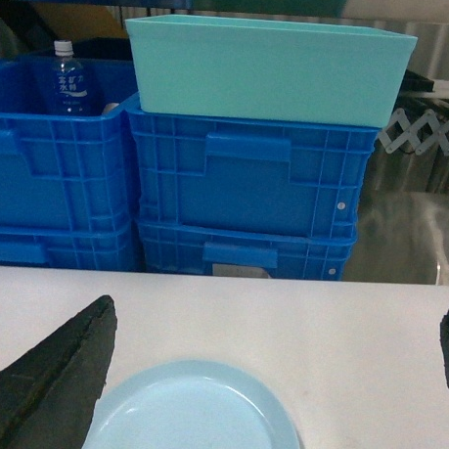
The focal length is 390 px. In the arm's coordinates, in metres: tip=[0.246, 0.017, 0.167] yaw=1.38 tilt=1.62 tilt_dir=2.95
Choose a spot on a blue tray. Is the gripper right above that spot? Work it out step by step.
Blue tray: at (192, 409)
Spot straight below the gripper: below the image
Offset right in the image: about -0.047 m
Offset up in the image: about 0.156 m
Image right, in the arm's axes = (cos(yaw), sin(yaw)) = (cos(1.38), sin(1.38)) = (0.190, 0.982)
Image up, in the arm's axes = (-sin(yaw), cos(yaw)) = (-0.982, 0.190)
Move = offset right * image right + offset up * image up = -0.047 * (0.190, 0.982) + 0.156 * (-0.982, 0.190) = (-0.162, -0.017) m
Target = tip + move = (0.246, 0.017) + (-0.162, -0.017) = (0.084, 0.000) m
Length of the move = sqrt((-0.162)^2 + (-0.017)^2) = 0.163 m
Lined up (within 0.02 m)? 0.163 >= 0.02, so no
